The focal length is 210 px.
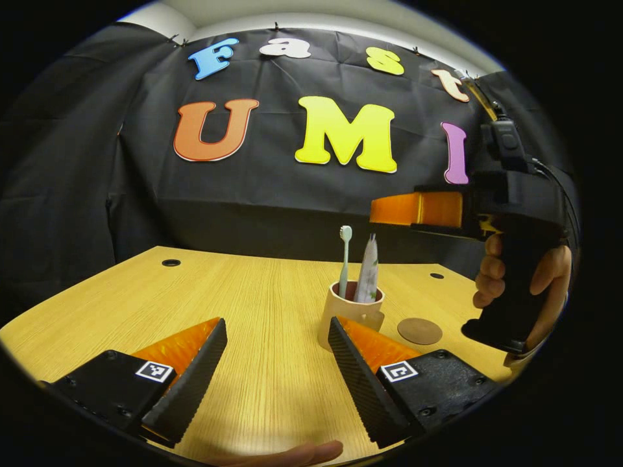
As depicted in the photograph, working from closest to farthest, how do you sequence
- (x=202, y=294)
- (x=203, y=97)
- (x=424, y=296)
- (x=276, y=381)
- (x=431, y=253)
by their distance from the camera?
(x=276, y=381) → (x=202, y=294) → (x=424, y=296) → (x=203, y=97) → (x=431, y=253)

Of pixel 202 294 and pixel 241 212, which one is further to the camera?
pixel 241 212

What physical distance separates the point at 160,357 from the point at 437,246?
877mm

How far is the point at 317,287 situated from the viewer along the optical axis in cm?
44.0

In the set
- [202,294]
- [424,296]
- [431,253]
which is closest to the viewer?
[202,294]

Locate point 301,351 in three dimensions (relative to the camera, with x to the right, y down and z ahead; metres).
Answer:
(-0.007, 0.169, 0.224)

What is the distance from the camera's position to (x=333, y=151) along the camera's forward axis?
0.615m

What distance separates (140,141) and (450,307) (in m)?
1.053

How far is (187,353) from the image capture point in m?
0.078

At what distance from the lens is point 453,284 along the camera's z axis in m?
0.498

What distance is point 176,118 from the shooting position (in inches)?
19.85

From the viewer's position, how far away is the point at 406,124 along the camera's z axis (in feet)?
2.060

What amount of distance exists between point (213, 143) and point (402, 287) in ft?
2.355

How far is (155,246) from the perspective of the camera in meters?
0.550

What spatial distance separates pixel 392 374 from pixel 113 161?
886 millimetres

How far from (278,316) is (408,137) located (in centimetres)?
76.5

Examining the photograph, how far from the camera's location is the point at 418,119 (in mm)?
634

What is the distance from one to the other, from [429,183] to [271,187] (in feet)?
1.846

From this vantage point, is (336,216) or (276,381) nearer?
(276,381)

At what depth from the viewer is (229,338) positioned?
0.735 feet

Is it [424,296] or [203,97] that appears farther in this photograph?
[203,97]

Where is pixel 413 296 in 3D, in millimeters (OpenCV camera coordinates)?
(240, 158, 418)

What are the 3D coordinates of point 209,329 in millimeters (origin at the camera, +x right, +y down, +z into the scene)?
(-64, 72, 109)
